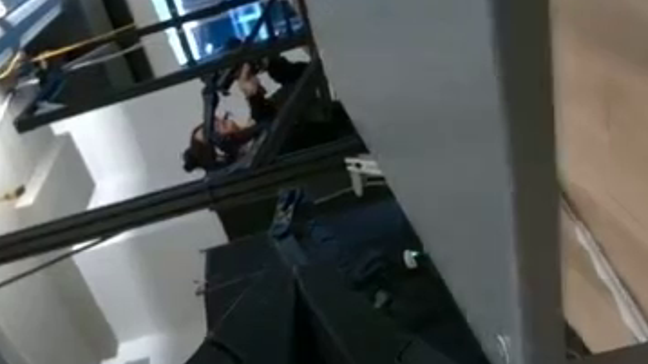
[request] What is the depth value of the surface at (551, 243) in inches?
[reply] 5.4
[request] Quick one: the surface at (388, 66) or the surface at (408, 198), which is farther out from the camera?
[reply] surface at (408, 198)
[request] How distant is the surface at (433, 210) from the surface at (149, 172) in inches?
[reply] 149.3
[request] distance from camera to the surface at (324, 339) in inches?
[reply] 3.1
[request] How much extra depth does the surface at (583, 105) have over the surface at (433, 210) in inches?
[reply] 6.4
[request] Depth estimate for the surface at (149, 172), please. (Unit: inches)
[reply] 150.0
[request] Estimate, in the real 3D scene, the distance from the surface at (324, 339) to the surface at (583, 105). (Unit: inches)
[reply] 13.4
